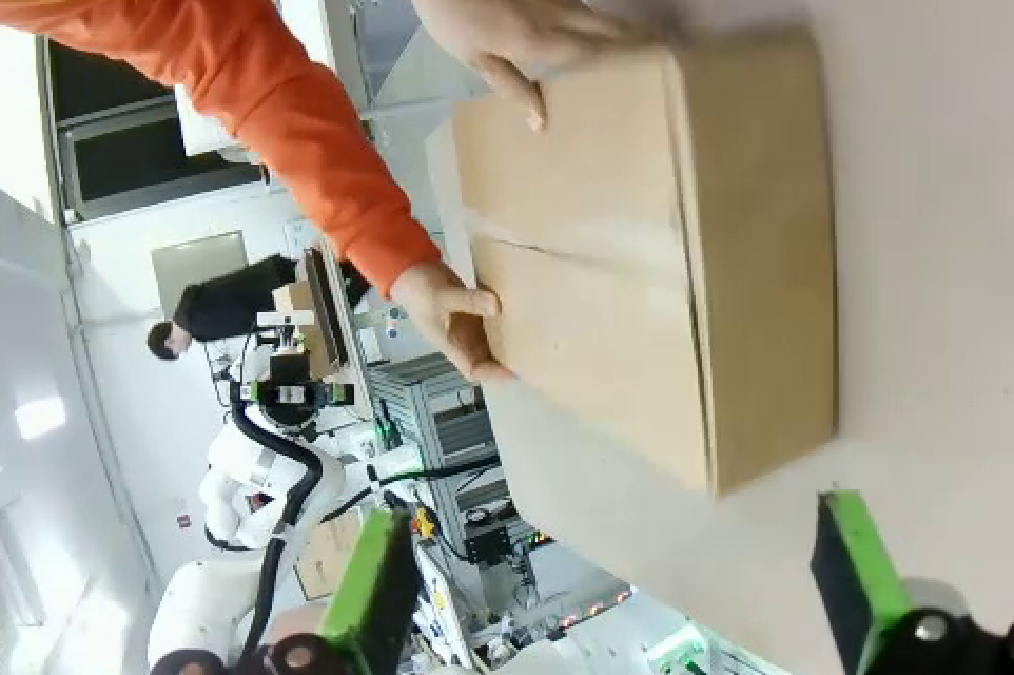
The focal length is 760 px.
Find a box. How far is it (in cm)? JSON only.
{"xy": [654, 256], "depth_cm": 42.5}
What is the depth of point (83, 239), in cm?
455.8
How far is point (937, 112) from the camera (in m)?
0.349
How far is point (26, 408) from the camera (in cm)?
324.6
